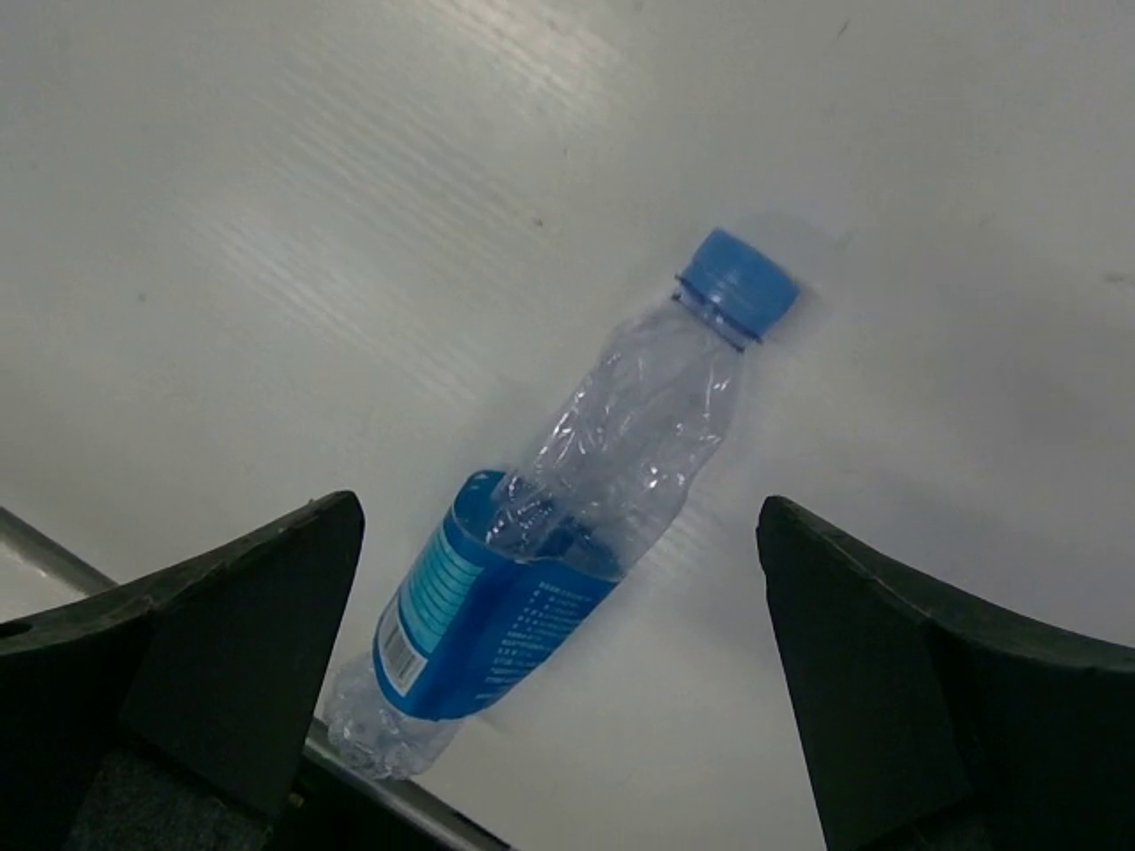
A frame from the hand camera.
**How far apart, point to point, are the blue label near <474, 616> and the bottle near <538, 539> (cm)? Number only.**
3.0

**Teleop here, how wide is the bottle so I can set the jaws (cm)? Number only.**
5.3

